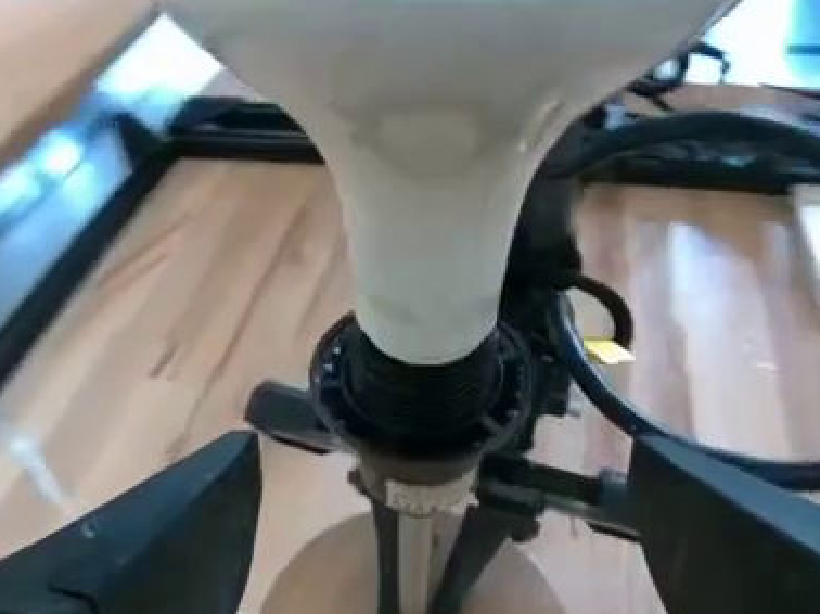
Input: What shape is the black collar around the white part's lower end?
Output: Round, like a ring
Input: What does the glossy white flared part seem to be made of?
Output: It seems to be made of smooth, hard plastic.
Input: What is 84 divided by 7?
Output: 84 divided by 7 is 12.
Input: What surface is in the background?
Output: A light wood-grain surface
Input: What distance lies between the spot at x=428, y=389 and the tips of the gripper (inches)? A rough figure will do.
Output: 3 inches
